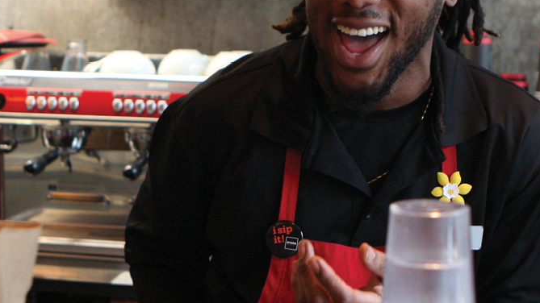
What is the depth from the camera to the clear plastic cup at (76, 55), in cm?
231.2
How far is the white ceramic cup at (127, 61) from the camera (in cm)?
218.2
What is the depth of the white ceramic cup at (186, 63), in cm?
218.0
